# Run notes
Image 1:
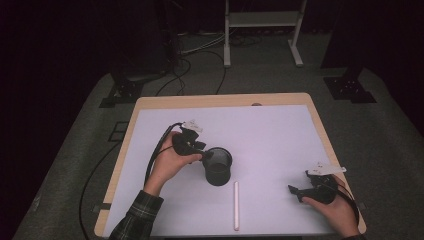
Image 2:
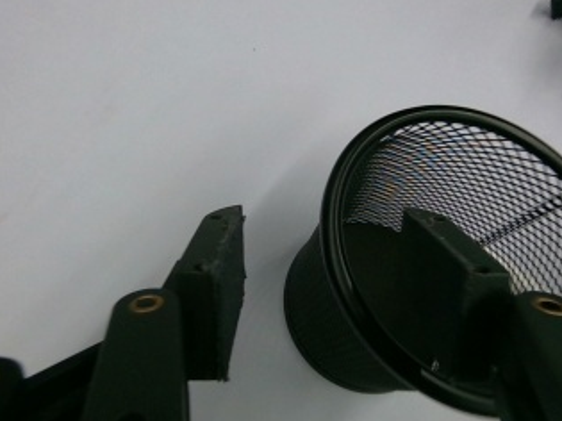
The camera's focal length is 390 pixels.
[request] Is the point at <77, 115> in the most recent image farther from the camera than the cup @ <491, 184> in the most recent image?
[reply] yes
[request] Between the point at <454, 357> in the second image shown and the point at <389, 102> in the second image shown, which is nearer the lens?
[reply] the point at <454, 357> in the second image shown
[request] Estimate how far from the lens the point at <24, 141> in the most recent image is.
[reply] 0.210 m
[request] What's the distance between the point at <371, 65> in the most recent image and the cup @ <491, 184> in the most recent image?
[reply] 0.144 m
